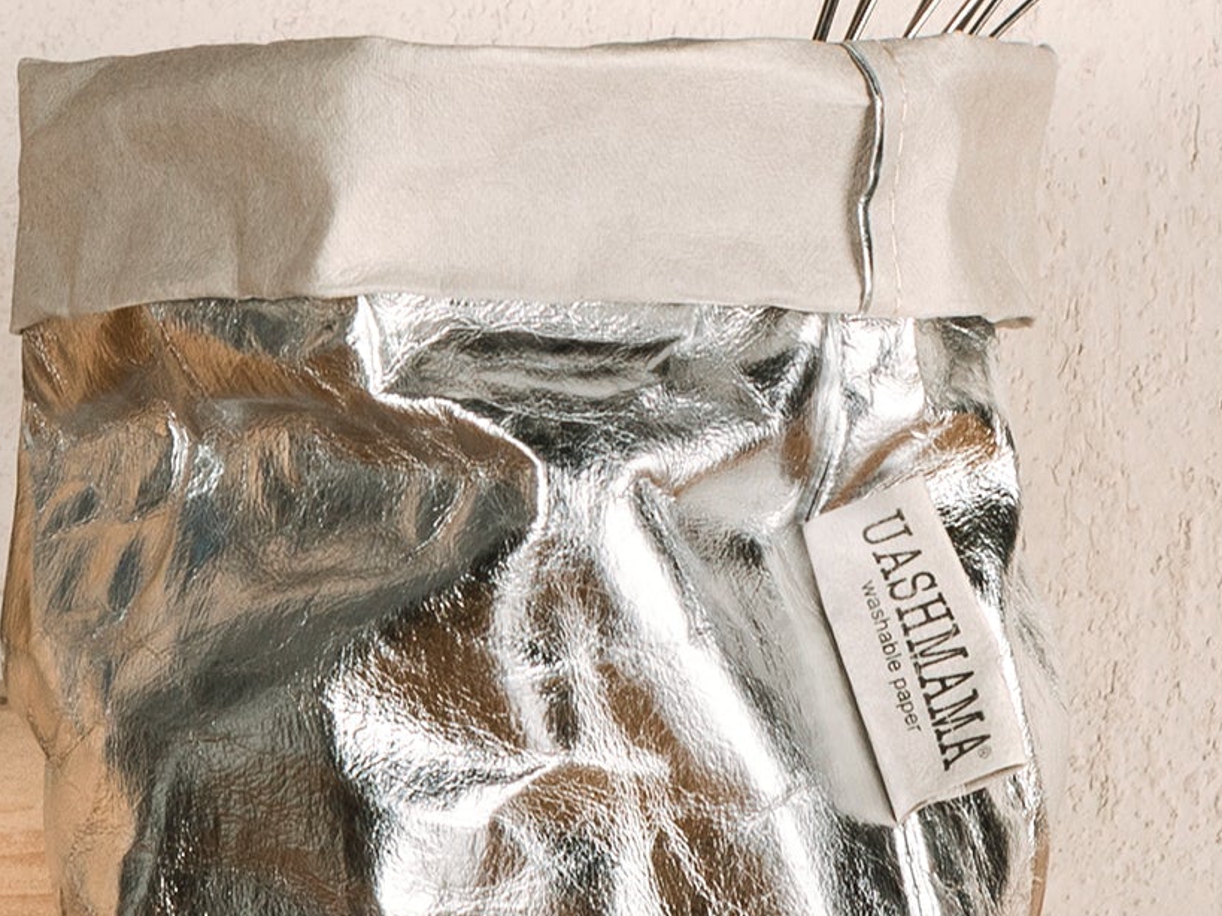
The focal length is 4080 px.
> What's the grasp width for the uashmama label tag? Spell it out.
two centimetres
> The folded cuff of paper bag at 540,170 vs the uashmama label tag: which is larger in real life?
the folded cuff of paper bag
